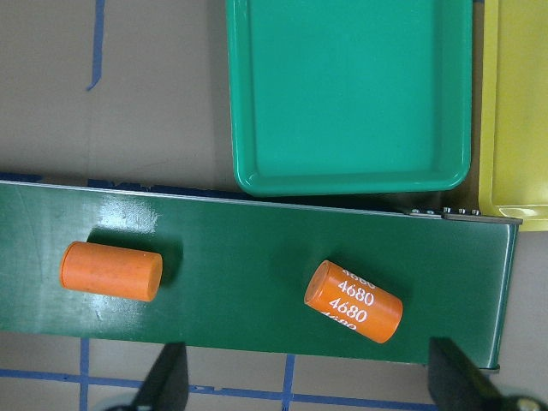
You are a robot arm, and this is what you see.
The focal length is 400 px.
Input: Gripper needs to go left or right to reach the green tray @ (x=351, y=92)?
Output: right
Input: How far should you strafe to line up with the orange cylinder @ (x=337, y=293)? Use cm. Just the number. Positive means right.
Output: +4
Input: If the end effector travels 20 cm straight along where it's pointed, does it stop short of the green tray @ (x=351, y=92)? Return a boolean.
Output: True
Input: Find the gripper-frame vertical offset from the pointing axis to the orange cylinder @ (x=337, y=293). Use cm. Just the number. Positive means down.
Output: +5
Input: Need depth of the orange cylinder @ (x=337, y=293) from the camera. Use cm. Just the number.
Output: 36
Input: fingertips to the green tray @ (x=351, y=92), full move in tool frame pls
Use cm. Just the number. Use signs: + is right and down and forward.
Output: (+7, -15, +29)
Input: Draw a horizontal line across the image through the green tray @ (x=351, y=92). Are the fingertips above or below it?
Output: Below
